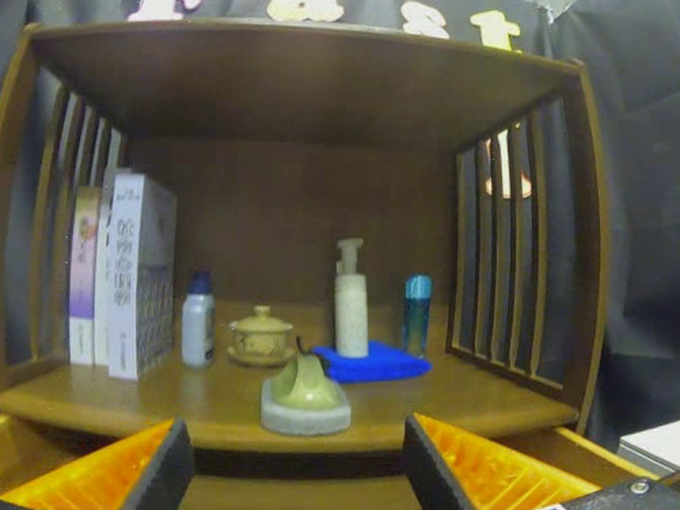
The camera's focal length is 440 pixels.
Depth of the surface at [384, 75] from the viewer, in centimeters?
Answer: about 41.7cm
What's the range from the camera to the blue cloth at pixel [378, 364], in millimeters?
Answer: about 520mm
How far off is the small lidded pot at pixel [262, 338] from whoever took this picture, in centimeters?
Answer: about 53.2cm
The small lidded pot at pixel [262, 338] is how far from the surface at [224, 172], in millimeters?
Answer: about 306mm
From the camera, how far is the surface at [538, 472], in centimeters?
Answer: about 10.0cm
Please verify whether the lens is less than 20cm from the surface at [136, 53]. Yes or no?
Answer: no
